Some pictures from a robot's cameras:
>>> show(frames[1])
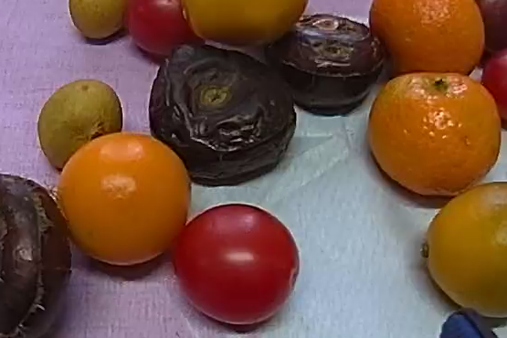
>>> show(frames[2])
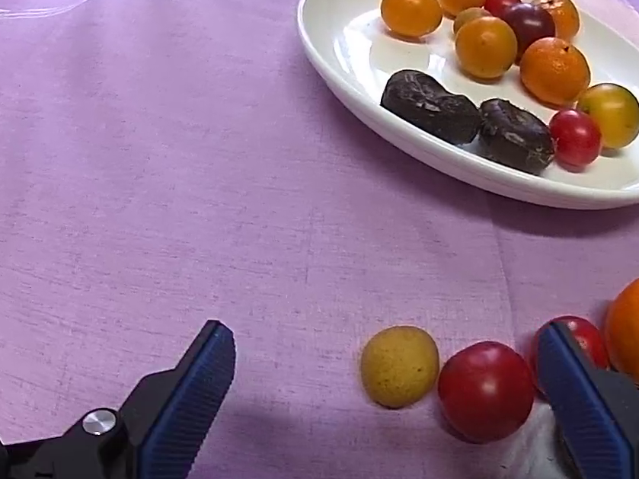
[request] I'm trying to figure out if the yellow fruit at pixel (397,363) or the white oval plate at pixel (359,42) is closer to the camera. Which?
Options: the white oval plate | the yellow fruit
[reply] the yellow fruit
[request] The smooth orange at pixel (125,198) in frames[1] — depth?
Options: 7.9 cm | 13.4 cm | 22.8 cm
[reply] 13.4 cm
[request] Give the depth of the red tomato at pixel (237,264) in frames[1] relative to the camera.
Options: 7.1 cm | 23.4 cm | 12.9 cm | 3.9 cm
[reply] 12.9 cm
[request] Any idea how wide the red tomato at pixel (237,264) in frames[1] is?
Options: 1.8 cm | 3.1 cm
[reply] 3.1 cm
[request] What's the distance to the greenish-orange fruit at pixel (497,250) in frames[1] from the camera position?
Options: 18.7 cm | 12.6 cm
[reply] 12.6 cm
